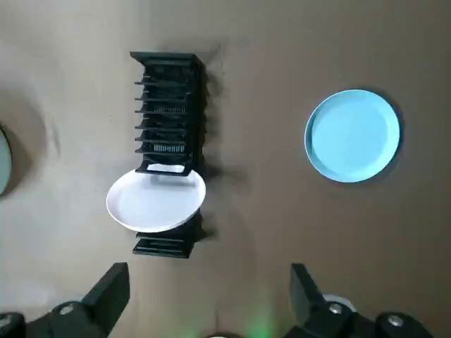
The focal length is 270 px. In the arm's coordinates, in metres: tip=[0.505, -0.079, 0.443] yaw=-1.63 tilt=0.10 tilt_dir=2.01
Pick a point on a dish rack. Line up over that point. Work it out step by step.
Dish rack: at (173, 98)
Going straight down, the gripper lands at: (240, 162)
Error right in the image ≈ -0.131 m
Error up in the image ≈ 0.133 m
Image right, in the arm's axes = (cos(yaw), sin(yaw)) = (cos(-1.63), sin(-1.63)) = (-0.059, -0.998)
Image up, in the arm's axes = (-sin(yaw), cos(yaw)) = (0.998, -0.059)
Move = error right × image right + error up × image up = -0.131 × (-0.059, -0.998) + 0.133 × (0.998, -0.059) = (0.140, 0.123) m
New position = tip + move = (0.505, -0.079) + (0.140, 0.123) = (0.645, 0.044) m
Distance to move = √(0.140² + 0.123²) = 0.186 m
Lined up before moving (within 0.02 m)? 0.186 ≥ 0.02, so no
